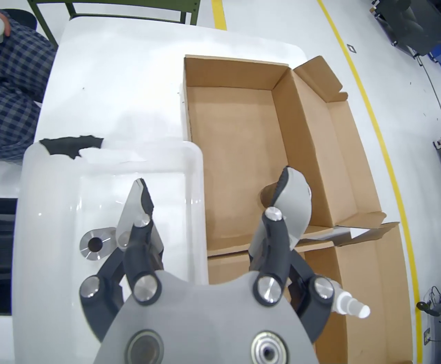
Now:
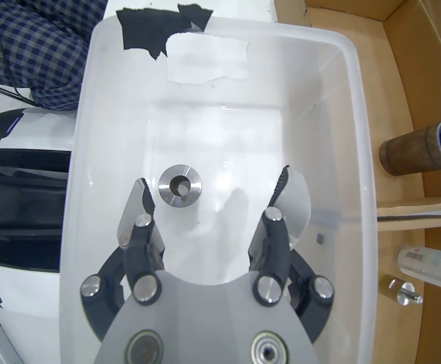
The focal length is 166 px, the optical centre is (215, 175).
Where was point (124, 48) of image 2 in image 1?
[50, 154]
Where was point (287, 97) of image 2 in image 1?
[184, 165]
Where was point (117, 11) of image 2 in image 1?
[40, 140]
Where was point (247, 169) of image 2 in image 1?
[158, 219]
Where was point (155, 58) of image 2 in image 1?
[73, 158]
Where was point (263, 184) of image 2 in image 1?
[171, 229]
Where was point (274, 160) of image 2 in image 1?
[179, 209]
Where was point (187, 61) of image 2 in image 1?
[98, 156]
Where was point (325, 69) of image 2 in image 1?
[191, 158]
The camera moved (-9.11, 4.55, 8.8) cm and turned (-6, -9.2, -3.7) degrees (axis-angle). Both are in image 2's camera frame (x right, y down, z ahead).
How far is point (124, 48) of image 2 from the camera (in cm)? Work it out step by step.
Match in image 1: (50, 154)
Lens distortion: too large to triangulate
Depth by eye: about 12.9 cm
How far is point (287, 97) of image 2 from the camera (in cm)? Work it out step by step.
Match in image 1: (184, 165)
Lens distortion: small
With the camera's turn undone = (184, 165) rotated by (6, 9.2, 3.7) degrees = (212, 147)
Parallax in x = 212 - 287 = -75 px
Pixels from centre = 212 - 215 = -3 px
Depth = (focal length * move right - pixels from centre * move ahead) / parallax = (166 * (-9.11) - (-3) * 8.8) / (-75) = (-1512.26 - (-26.4)) / (-75) = -1485.86 / (-75) = 19.8 cm
